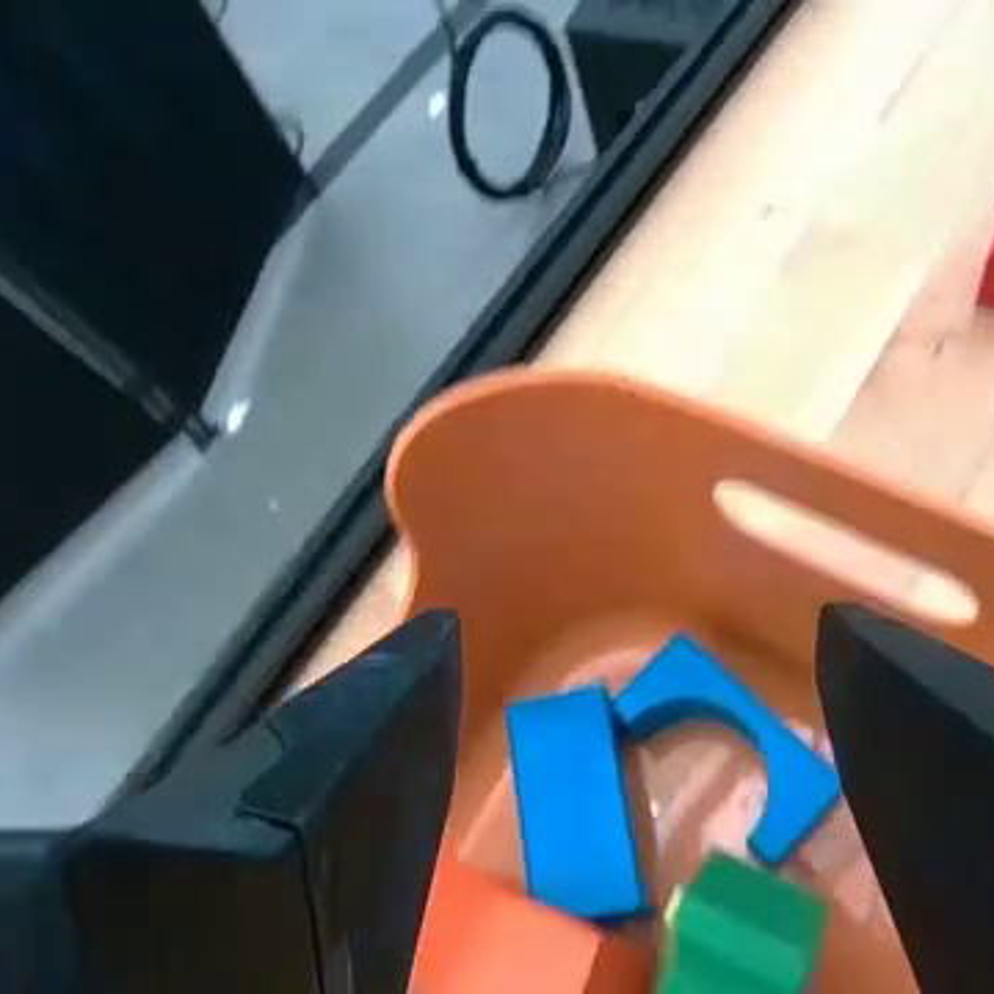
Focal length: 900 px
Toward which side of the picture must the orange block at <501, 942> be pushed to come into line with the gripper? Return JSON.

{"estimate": "right"}

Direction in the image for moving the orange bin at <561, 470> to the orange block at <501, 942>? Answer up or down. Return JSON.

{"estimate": "down"}

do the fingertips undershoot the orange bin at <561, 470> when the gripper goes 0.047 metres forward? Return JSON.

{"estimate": true}

